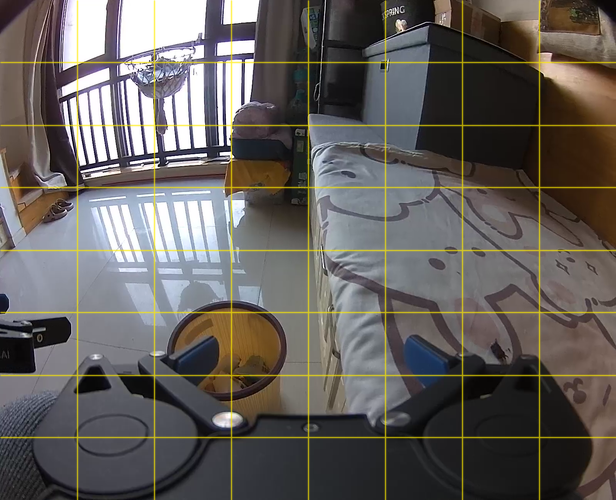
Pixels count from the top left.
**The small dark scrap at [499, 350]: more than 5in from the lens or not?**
Yes

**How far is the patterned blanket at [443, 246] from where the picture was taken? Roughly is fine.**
13in

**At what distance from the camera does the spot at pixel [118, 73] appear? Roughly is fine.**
56in

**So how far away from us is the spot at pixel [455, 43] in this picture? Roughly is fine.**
17in

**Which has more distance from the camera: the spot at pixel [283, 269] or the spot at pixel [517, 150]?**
The spot at pixel [283, 269]

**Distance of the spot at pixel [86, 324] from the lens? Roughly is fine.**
32in

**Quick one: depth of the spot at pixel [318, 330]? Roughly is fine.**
36in

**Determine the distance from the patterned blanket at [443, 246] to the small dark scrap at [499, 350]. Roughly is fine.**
6in

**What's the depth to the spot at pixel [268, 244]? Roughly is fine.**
51in

